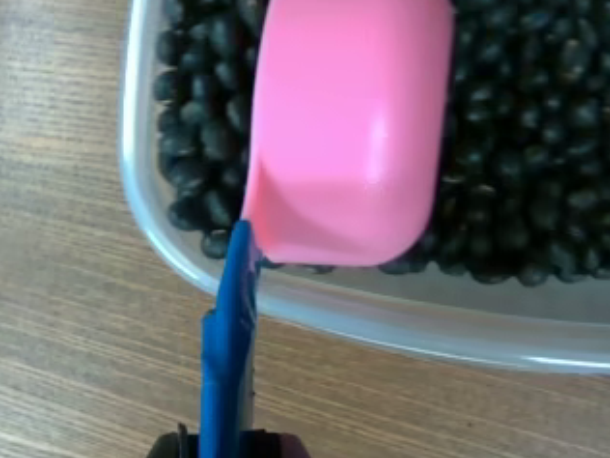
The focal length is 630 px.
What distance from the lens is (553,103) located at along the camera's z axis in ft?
0.60

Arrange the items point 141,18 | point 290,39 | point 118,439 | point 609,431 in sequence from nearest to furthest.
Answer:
point 290,39 < point 141,18 < point 609,431 < point 118,439

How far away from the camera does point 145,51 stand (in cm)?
15.3

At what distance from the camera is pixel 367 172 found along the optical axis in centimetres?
13.0

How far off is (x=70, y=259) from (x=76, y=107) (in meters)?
0.06

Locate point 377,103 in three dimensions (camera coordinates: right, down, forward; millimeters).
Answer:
(14, -25, 129)

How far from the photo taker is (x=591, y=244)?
180 mm

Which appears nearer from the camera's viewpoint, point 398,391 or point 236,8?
point 236,8

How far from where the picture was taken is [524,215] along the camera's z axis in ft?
0.60

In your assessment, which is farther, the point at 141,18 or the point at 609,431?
the point at 609,431

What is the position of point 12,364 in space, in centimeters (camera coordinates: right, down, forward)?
(-12.3, 5.7, 25.0)

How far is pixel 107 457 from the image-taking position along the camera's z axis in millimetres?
249

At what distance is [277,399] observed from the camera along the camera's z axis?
9.29 inches

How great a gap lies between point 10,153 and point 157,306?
8.5cm

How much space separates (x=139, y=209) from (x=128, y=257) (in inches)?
3.39

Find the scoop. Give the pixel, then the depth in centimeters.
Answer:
[346, 105], 12.9 centimeters

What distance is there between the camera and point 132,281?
23.8 centimetres

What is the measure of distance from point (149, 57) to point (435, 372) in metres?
0.15
